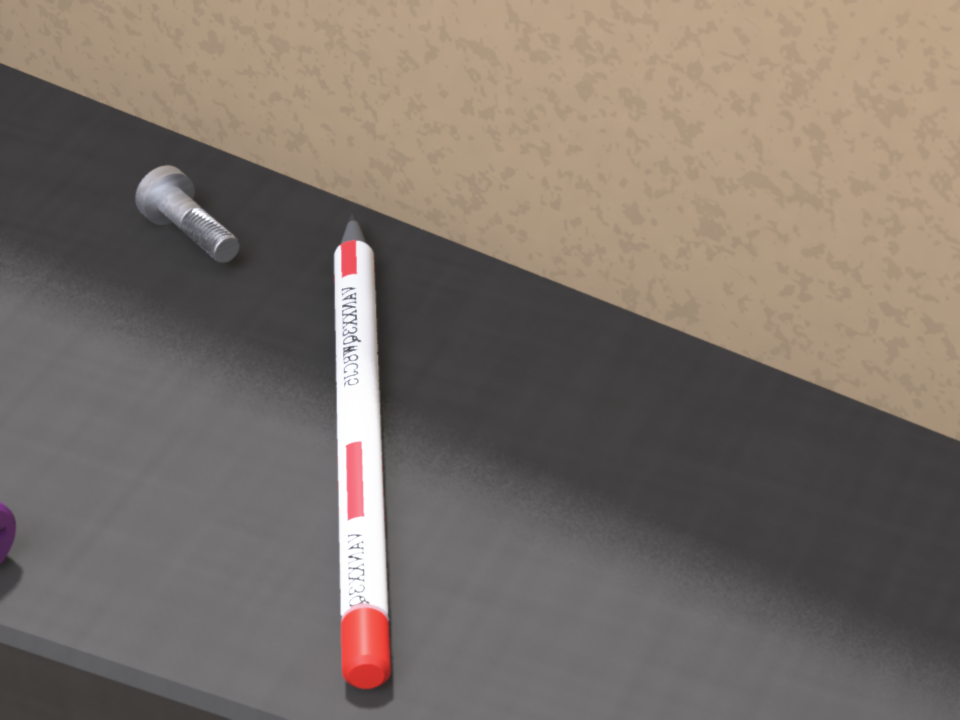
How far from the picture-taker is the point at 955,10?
0.387 m

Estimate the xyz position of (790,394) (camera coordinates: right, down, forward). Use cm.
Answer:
(5.6, 0.6, 44.6)

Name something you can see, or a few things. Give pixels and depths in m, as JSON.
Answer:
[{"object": "bolt", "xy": [179, 208], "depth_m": 0.479}]

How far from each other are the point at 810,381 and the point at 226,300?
0.111 m

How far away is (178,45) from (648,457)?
0.453 feet

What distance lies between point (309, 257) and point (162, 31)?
5.9 cm

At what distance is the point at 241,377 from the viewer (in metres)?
0.451

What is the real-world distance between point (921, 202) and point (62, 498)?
0.508ft

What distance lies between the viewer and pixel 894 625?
40.0cm

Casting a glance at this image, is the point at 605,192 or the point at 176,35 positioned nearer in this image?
the point at 605,192

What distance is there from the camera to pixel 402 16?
45.8cm

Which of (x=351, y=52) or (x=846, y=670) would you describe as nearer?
(x=846, y=670)

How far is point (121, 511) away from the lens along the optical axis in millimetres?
423

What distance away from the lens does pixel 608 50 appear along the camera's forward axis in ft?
1.422

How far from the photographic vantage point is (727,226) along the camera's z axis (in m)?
0.440

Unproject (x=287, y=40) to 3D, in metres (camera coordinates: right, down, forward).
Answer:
(-0.037, -0.062, 0.480)

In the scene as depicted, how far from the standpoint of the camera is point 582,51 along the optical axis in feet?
1.434

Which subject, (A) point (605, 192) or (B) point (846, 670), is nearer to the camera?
(B) point (846, 670)
